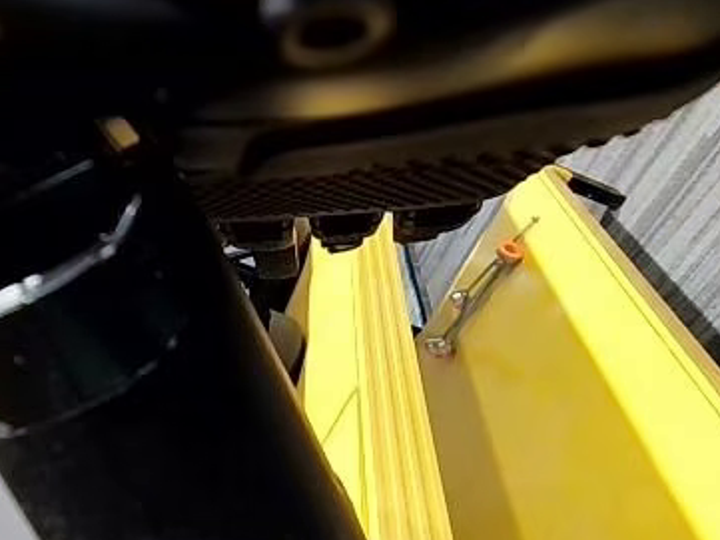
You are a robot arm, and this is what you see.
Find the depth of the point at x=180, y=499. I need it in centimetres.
It's about 6.0 centimetres away.
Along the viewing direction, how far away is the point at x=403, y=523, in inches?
Estimated at 13.0 inches.
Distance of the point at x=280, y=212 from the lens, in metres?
The camera is 0.081 metres from the point at x=280, y=212.
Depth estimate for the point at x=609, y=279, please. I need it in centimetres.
It's about 88.7 centimetres away.
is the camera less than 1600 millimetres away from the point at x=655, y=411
yes
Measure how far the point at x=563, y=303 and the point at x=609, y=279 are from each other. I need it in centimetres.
Just about 8.9 centimetres.
